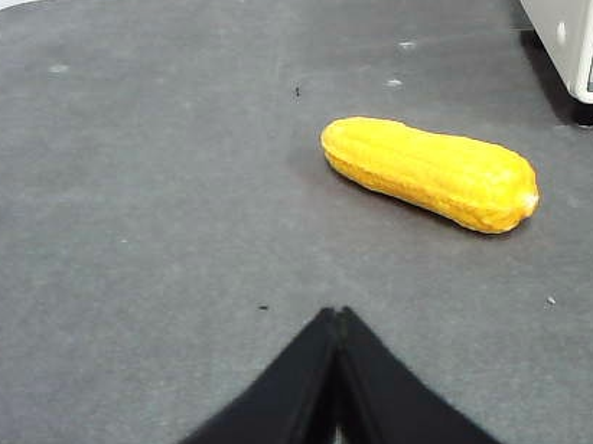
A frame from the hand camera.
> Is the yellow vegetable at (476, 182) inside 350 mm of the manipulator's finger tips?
Yep
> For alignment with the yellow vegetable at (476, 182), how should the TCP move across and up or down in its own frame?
70 mm right; 37 mm down
